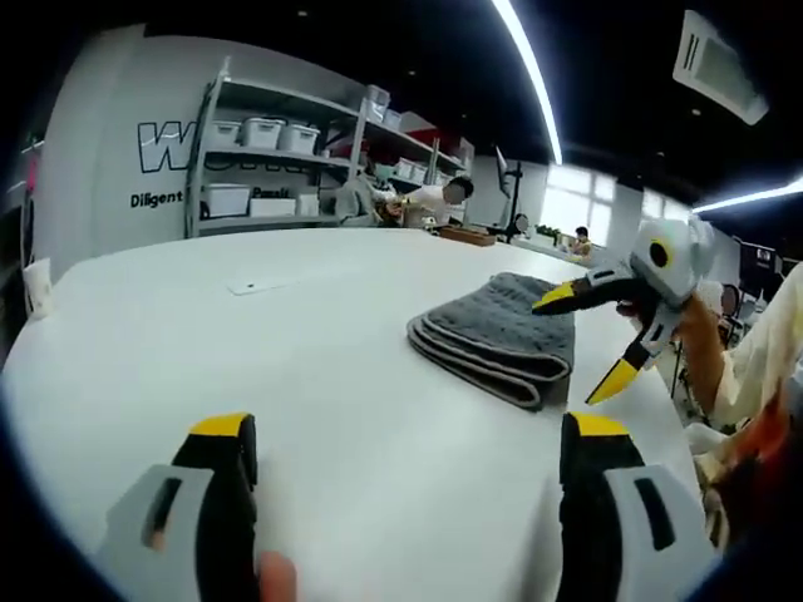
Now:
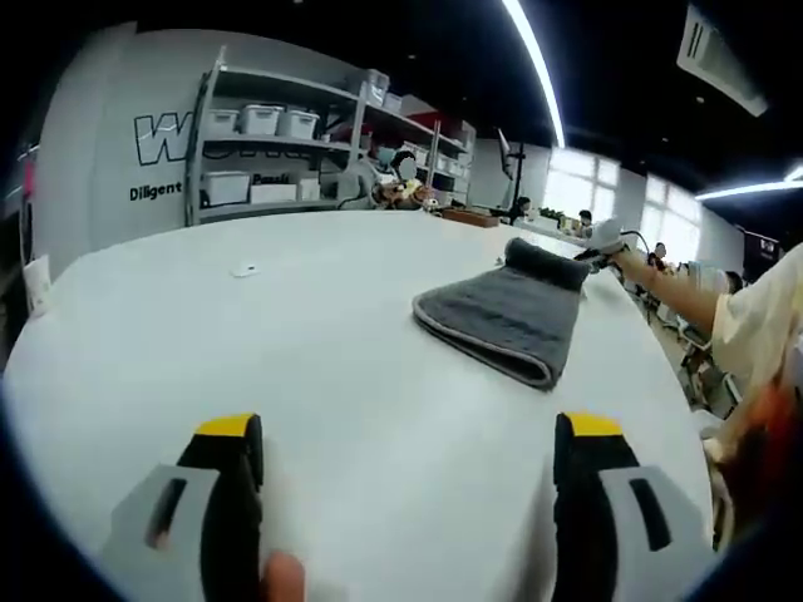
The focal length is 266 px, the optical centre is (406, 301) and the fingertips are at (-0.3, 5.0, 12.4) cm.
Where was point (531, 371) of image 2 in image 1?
[521, 394]
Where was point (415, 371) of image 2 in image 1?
[410, 393]
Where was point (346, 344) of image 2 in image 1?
[343, 364]
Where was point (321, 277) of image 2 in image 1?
[319, 296]
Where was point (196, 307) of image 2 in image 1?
[195, 320]
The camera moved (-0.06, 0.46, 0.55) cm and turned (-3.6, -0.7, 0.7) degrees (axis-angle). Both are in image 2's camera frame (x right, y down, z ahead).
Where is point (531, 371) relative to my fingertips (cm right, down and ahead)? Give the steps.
In image 1: (521, 394)
Lens distortion: too large to triangulate
Depth by eye ≈ 19.4 cm
Right of the camera ≈ 10.1 cm
Down from the camera ≈ 5.7 cm
Offset = (right, down, depth) − fingertips = (10.1, 5.7, 19.4) − (-0.3, 5.0, 12.4) = (10.4, 0.7, 7.0) cm
Between the fingers? no
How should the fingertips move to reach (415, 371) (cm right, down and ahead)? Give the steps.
In image 1: (410, 393)
Lens distortion: small
With the camera's turn undone = (410, 393) rotated by (3.6, 0.7, -0.7) degrees = (414, 375)
Parallax in y = 375 − 371 = 4 px, too small to triangulate
Depth by eye ≈ 19.1 cm
Right of the camera ≈ 0.7 cm
Down from the camera ≈ 5.2 cm
Offset = (right, down, depth) − fingertips = (0.7, 5.2, 19.1) − (-0.3, 5.0, 12.4) = (1.0, 0.2, 6.7) cm
Between the fingers? no
